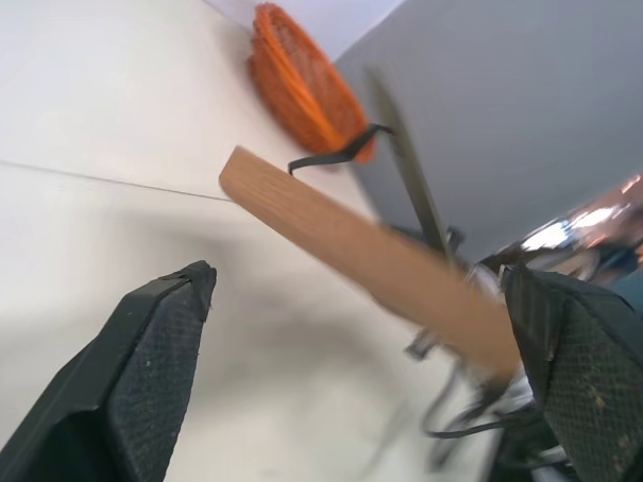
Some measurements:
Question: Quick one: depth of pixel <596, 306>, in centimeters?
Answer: 7.2

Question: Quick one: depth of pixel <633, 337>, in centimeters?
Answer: 6.4

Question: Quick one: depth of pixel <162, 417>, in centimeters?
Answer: 7.2

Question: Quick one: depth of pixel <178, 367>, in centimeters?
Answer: 8.0

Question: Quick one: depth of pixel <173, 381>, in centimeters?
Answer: 7.7

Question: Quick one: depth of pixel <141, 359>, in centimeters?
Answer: 6.4

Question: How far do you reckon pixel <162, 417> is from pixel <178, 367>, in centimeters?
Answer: 1.0

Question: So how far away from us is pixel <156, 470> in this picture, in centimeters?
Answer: 7.2

